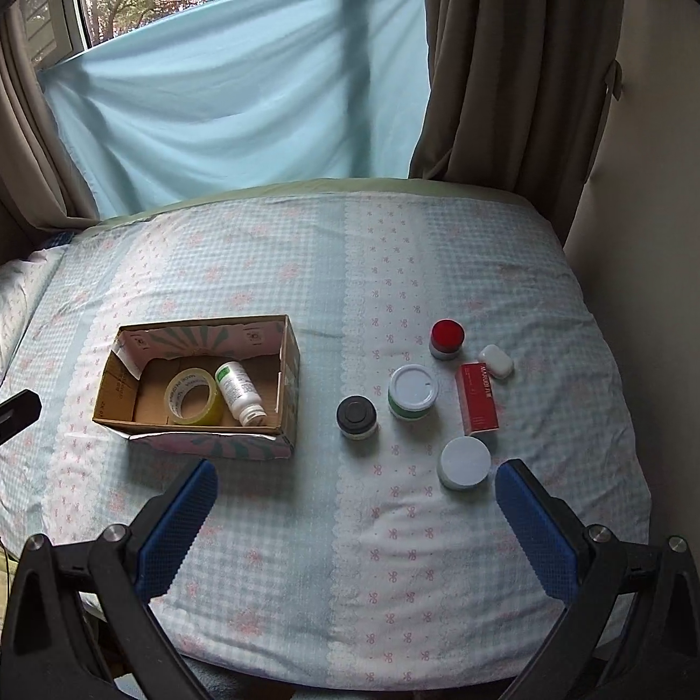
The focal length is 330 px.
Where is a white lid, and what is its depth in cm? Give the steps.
Pixel: (414, 387)
Endpoints: (389, 387), (438, 387)
Size in the image = 438 - 389 = 49 px
True size ≈ 6.8 cm
Distance = focal length × true size / size in the image = 330 × 6.8 / 49 = 45.8 cm
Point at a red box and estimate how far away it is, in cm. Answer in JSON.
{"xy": [471, 377], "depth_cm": 46.0}
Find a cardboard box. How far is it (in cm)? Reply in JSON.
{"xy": [148, 356], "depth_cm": 52.5}
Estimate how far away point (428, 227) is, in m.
0.666
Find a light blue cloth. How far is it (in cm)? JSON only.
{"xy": [345, 115], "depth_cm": 78.2}
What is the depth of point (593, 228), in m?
0.672
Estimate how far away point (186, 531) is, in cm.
8.3
